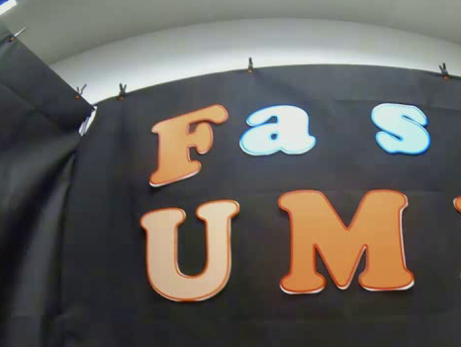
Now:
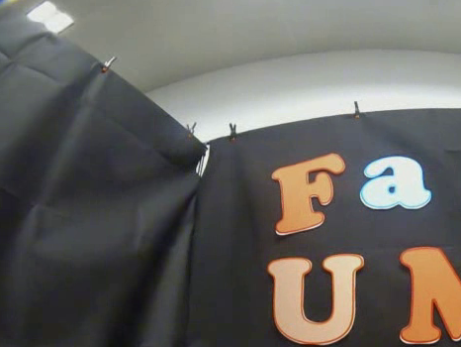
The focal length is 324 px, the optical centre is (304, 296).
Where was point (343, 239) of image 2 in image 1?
[220, 186]
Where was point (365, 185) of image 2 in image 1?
[246, 133]
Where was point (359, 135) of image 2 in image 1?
[248, 88]
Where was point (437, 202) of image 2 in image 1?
[322, 148]
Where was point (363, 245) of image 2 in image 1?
[240, 191]
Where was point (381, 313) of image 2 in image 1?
[259, 262]
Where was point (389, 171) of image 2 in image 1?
[273, 119]
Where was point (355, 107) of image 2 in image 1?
[249, 63]
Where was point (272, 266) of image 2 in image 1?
[145, 218]
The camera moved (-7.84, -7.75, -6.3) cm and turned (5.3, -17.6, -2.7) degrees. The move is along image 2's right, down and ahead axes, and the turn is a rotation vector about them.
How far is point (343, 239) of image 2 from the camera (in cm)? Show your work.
Match in image 1: (220, 186)
Lens distortion: too large to triangulate
Estimated depth ≈ 100.7 cm
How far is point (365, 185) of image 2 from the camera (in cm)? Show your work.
Match in image 1: (246, 133)
Lens distortion: too large to triangulate
Estimated depth ≈ 103.2 cm
